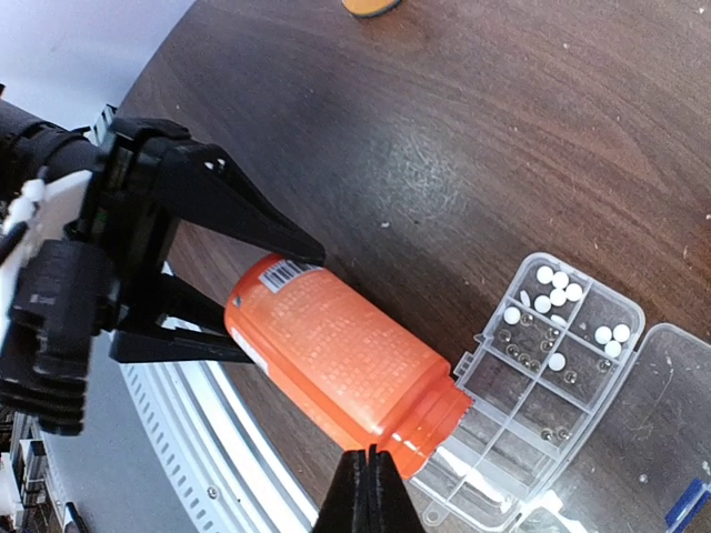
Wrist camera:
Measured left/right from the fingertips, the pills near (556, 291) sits 3.6 inches to the right.
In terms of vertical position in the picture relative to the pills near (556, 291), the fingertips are further down.
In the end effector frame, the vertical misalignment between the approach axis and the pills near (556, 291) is 0.4 inches up.
